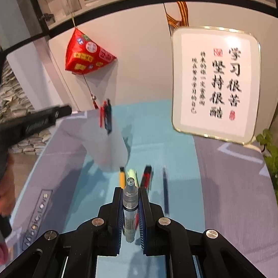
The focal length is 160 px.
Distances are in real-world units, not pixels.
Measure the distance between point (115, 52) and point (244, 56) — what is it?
0.48 metres

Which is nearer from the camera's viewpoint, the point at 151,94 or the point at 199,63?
the point at 199,63

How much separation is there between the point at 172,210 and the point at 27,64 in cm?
81.9

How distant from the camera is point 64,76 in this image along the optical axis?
0.66m

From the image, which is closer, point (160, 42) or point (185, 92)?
point (185, 92)

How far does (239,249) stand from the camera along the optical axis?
0.15 meters

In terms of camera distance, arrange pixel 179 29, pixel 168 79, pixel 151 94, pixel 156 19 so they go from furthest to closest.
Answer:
pixel 151 94
pixel 168 79
pixel 156 19
pixel 179 29

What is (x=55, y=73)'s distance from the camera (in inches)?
24.66

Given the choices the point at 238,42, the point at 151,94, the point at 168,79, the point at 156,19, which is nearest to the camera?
the point at 238,42

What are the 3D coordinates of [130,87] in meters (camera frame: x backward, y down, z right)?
(-0.670, -0.233, -0.036)

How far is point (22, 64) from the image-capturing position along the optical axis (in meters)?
0.54

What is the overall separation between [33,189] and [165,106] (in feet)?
1.42

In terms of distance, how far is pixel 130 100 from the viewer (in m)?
0.72

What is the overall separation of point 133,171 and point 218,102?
0.748 ft

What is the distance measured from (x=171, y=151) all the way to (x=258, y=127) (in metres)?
0.71

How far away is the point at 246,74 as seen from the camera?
9.42 inches

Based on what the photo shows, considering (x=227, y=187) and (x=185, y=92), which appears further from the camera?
(x=185, y=92)

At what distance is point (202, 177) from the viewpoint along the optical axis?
0.860ft

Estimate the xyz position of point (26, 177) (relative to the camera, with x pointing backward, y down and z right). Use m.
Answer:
(-1.095, 0.326, -1.008)

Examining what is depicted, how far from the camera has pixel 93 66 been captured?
52.4cm

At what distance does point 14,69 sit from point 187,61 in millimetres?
816

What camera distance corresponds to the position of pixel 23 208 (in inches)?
10.82

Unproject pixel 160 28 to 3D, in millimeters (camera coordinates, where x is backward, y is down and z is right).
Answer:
(-466, -411, 85)
